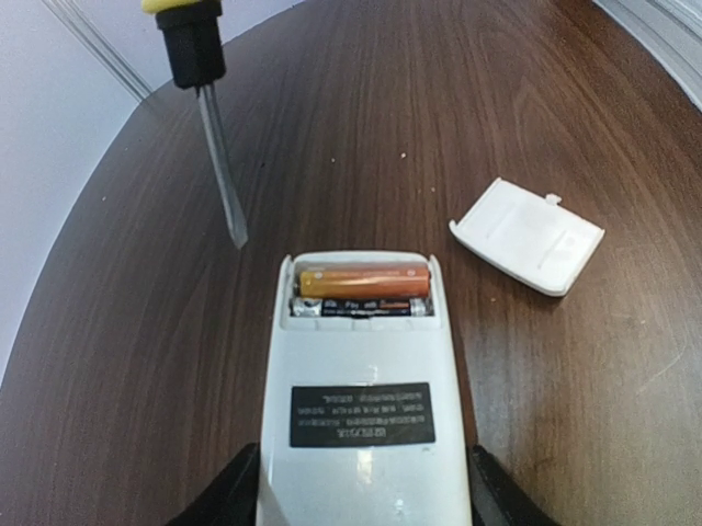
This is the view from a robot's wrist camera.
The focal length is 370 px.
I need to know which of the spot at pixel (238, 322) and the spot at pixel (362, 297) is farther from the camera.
The spot at pixel (238, 322)

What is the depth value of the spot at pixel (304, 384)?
Approximately 3.7 in

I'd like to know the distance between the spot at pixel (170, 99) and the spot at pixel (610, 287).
Approximately 23.1 in

